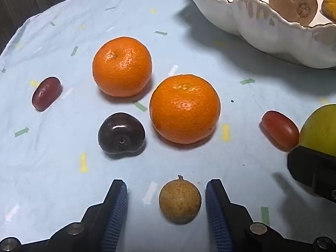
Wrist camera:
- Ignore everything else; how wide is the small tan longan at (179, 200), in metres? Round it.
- 0.02 m
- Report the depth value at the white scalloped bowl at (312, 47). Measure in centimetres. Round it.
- 14 cm
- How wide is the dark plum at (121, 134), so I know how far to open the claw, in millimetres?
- 30 mm
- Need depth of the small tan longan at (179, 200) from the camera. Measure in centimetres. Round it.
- 11 cm
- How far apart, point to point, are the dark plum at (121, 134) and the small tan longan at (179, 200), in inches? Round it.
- 2 in
